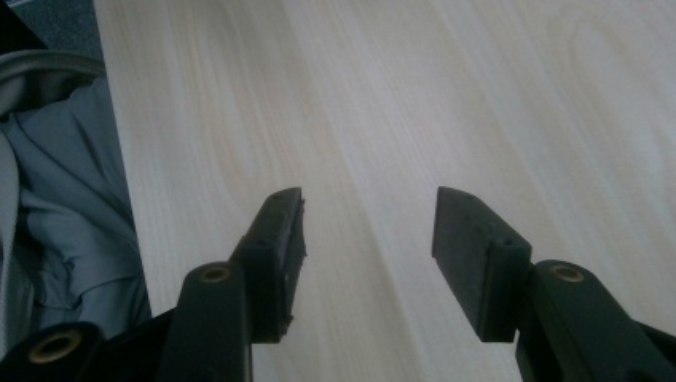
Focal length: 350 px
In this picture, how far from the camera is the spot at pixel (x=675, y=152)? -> 16.8 centimeters or so.
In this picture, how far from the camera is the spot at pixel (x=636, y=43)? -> 18.5 centimeters or so.
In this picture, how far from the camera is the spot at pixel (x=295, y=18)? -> 20.3 centimeters or so.
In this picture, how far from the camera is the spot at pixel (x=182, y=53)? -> 20.0 centimeters or so.
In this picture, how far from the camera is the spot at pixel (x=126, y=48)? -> 20.4 centimeters or so.
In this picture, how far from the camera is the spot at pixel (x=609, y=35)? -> 18.7 centimeters or so.
